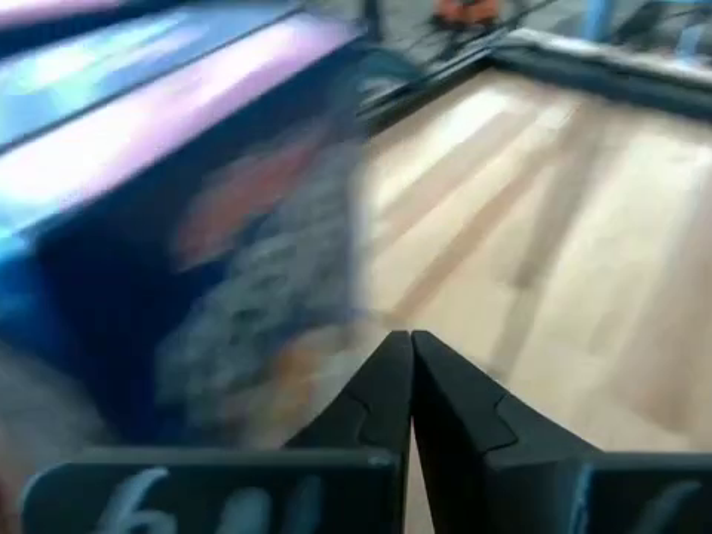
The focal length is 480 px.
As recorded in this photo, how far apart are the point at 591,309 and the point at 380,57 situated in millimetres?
320

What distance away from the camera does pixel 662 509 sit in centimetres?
3.6

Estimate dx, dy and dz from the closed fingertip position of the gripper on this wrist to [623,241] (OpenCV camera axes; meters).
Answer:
(0.163, -0.037, 0.201)

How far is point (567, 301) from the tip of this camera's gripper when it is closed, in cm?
19.0

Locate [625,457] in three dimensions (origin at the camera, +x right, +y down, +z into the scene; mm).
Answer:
(20, 14, 35)

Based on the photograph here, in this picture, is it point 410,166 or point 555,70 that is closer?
point 410,166

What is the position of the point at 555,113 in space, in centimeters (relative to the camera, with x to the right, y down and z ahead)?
(19.5, -15.0, 46.3)

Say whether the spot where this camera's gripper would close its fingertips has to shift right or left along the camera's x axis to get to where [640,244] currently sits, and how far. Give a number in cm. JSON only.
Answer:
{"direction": "right", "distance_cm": 17.3}

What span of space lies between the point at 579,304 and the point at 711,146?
0.897ft

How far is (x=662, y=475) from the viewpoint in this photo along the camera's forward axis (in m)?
0.035

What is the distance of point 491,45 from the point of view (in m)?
0.564

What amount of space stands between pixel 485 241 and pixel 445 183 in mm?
73

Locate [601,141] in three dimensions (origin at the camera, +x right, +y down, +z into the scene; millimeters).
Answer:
(219, -112, 420)

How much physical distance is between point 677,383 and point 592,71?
0.399m

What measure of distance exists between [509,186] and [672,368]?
175 millimetres

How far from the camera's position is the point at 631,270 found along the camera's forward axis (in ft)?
0.942

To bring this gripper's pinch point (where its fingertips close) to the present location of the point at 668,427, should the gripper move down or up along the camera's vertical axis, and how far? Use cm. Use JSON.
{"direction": "down", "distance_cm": 5.1}

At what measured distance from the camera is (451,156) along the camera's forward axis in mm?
396

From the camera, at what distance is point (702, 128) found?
0.443m

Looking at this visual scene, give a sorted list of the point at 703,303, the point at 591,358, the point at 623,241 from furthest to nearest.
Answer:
1. the point at 623,241
2. the point at 703,303
3. the point at 591,358

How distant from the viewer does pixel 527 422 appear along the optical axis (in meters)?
0.064

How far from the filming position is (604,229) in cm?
31.9

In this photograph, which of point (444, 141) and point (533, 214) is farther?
point (444, 141)

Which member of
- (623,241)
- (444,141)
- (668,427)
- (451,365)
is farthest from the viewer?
(444,141)

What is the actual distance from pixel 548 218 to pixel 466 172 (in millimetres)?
77

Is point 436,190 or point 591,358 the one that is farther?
point 436,190

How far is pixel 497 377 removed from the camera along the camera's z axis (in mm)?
228
